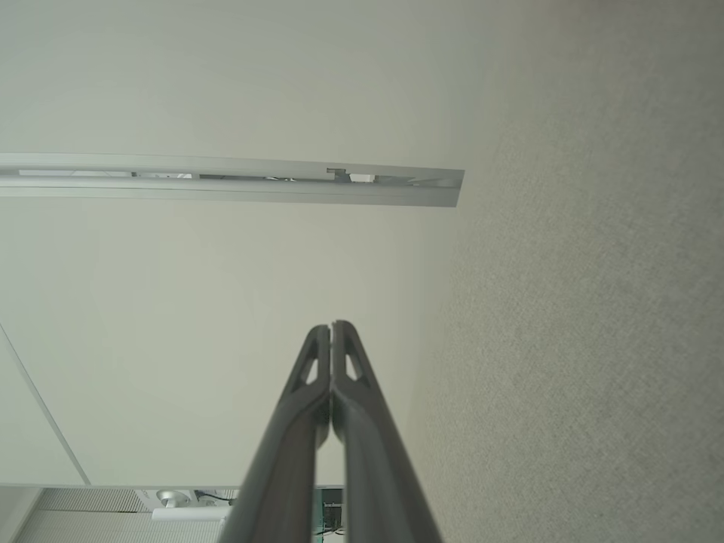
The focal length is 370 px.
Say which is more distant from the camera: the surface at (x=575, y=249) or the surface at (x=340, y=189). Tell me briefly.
Farther: the surface at (x=340, y=189)

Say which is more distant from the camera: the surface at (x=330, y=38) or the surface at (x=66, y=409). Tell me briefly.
Farther: the surface at (x=66, y=409)

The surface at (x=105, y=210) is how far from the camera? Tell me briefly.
26.5 inches from the camera.

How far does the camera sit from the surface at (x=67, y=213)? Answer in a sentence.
It's roughly 26.3 inches from the lens.

